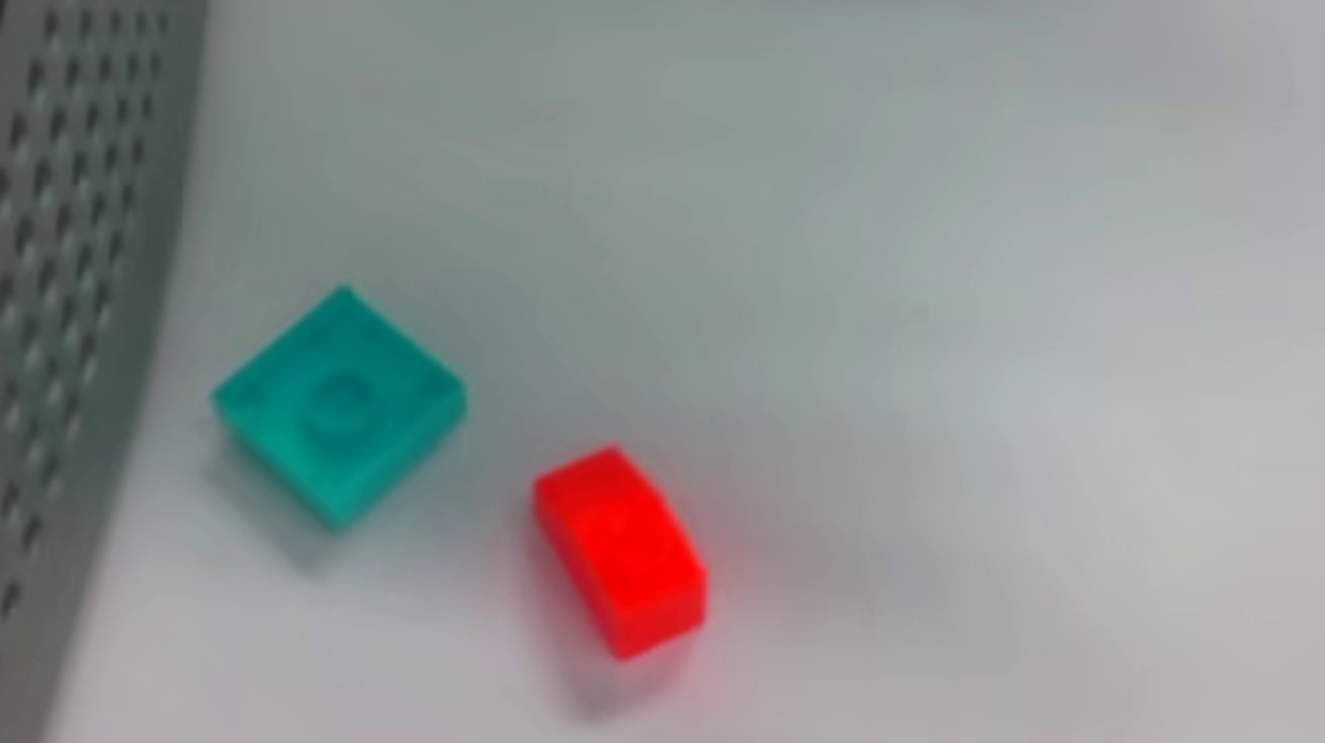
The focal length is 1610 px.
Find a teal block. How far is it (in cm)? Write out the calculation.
Pixel: (342, 400)
Edges: (265, 480), (409, 336)
Size in pixels = sqrt((409 - 265)**2 + (480 - 336)**2) = 204 px
Physical size ~ 3.4 cm
Distance = focal length * physical size / size in pixels = 1610 * 3.4 / 204 = 26.8 cm
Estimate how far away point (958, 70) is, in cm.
32.0
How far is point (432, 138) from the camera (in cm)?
31.8
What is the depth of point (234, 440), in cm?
28.1
